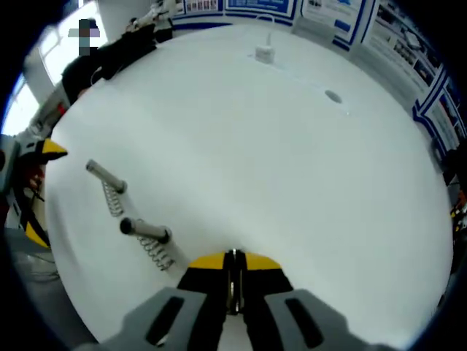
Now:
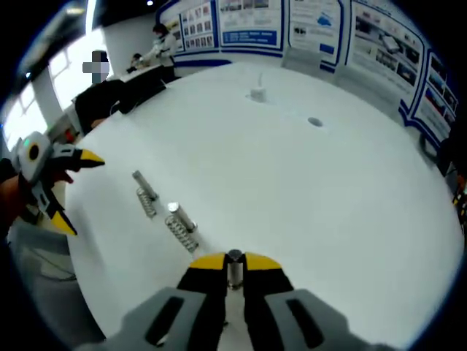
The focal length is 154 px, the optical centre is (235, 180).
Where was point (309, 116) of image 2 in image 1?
[326, 89]
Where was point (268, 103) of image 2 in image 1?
[276, 66]
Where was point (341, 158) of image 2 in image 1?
[362, 149]
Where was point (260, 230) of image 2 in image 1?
[255, 246]
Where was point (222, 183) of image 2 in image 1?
[208, 171]
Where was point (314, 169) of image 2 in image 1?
[332, 159]
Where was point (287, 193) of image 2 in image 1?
[297, 192]
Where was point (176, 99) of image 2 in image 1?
[166, 59]
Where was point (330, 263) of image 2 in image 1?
[333, 287]
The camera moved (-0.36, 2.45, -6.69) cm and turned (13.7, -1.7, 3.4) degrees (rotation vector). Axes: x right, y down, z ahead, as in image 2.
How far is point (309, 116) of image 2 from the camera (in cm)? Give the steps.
Match in image 1: (326, 89)
Lens distortion: too large to triangulate
Estimated depth: about 33.7 cm
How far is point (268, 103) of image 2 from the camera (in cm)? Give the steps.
Match in image 1: (276, 66)
Lens distortion: too large to triangulate
Estimated depth: about 37.6 cm
